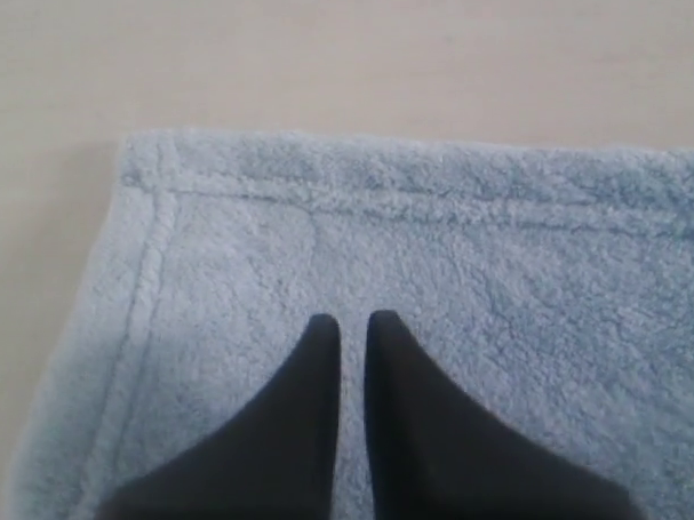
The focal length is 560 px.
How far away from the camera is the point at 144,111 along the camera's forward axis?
182 millimetres

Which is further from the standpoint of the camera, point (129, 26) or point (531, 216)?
point (129, 26)

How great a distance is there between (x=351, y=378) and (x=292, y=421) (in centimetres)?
8.3

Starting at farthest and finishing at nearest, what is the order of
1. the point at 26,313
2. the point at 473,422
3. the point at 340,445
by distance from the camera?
the point at 26,313 > the point at 340,445 > the point at 473,422

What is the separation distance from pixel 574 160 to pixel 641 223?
0.024 metres

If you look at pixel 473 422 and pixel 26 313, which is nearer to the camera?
pixel 473 422

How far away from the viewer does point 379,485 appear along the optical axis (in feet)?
0.317

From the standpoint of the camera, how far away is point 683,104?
0.507ft

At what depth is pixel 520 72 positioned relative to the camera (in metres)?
0.163

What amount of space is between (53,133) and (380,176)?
0.110 meters

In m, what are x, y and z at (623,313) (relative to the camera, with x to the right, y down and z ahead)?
(0.073, 0.014, 0.149)

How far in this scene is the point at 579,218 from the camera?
0.154 metres

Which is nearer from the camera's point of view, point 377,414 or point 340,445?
point 377,414

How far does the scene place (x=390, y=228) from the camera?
16.2 cm

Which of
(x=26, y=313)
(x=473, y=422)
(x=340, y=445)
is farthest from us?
(x=26, y=313)

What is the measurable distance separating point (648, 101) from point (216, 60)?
13.0 centimetres

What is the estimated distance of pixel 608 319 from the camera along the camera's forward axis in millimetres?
150

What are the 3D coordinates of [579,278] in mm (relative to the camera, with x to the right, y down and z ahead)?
(63, 5, 152)

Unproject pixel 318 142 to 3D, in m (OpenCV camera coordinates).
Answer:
(-0.009, -0.036, 0.169)

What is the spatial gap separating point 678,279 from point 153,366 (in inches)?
5.75

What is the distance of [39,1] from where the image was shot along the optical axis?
0.195 m

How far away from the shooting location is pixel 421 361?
94mm

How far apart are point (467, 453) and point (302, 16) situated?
5.94 inches
